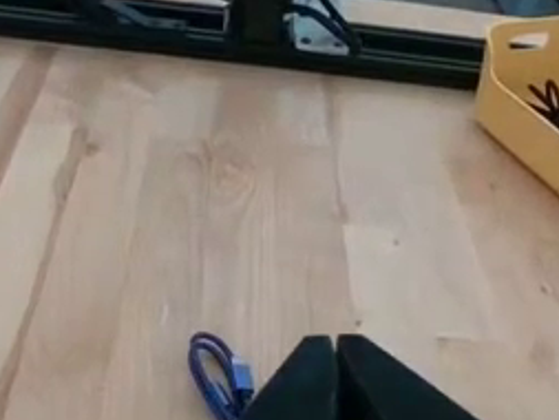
depth reading for the point at (341, 224) = 48.5 centimeters
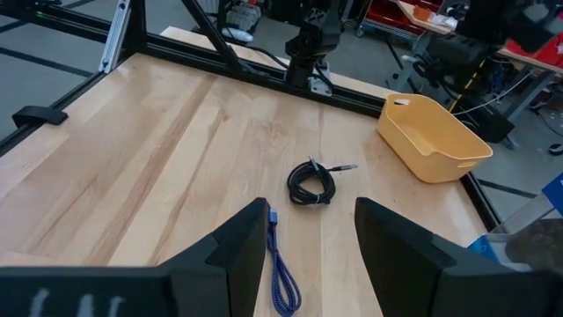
depth reading for the bin seen at (432, 138) = 61.5 centimeters
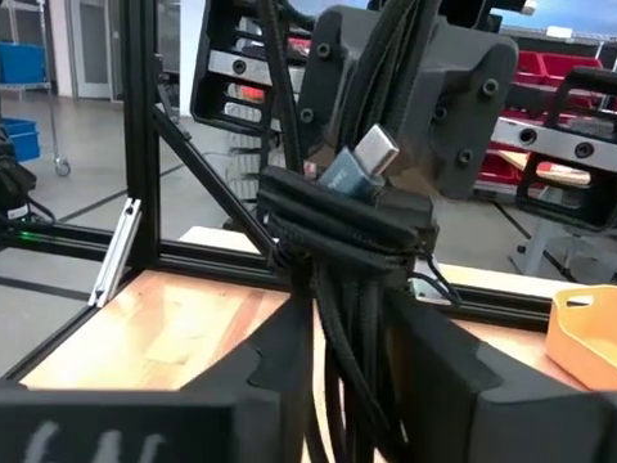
depth reading for the metal plug seen at (374, 152) = 9.3 centimeters
